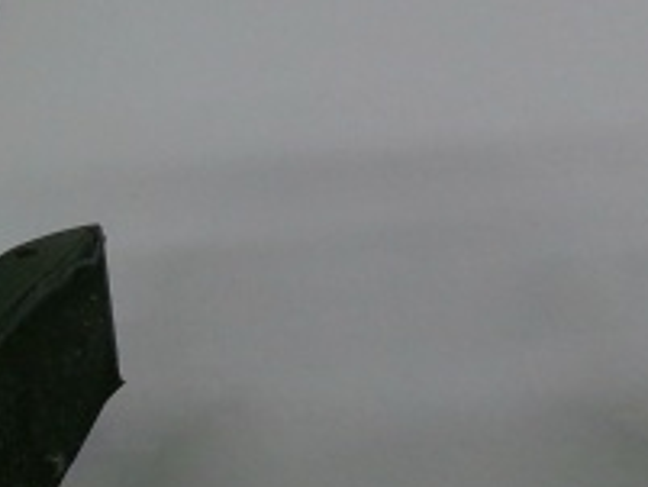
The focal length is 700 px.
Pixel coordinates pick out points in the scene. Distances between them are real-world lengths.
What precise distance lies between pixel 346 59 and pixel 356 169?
0.119 ft

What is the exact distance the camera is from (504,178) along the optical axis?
0.15 m

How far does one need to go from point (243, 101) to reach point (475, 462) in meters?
0.10

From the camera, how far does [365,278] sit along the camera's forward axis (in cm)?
14.4

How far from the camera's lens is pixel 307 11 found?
0.629 feet

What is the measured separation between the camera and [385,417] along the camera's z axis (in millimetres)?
128

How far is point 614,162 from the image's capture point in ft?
0.50

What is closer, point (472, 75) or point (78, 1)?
point (472, 75)

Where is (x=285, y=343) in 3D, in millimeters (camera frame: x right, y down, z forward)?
(-7, 20, 138)

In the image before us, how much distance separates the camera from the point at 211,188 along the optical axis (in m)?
0.16

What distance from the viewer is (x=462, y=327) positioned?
0.14 metres

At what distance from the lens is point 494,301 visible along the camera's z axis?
0.451 ft

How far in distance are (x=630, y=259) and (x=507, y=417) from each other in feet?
0.14

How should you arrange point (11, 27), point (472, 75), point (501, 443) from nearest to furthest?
1. point (501, 443)
2. point (472, 75)
3. point (11, 27)

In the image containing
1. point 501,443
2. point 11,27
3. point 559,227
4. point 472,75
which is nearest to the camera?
point 501,443

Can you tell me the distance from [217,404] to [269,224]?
0.04 metres

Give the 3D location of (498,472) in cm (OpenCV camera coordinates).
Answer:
(3.0, 4.0, 12.0)

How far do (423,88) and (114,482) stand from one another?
11.1 centimetres

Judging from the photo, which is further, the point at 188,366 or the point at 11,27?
the point at 11,27

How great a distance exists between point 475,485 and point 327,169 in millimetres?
76

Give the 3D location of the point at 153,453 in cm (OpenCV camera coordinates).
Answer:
(-3.1, 3.9, 12.9)

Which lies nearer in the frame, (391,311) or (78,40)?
(391,311)

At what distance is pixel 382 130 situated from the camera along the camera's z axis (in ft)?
0.54
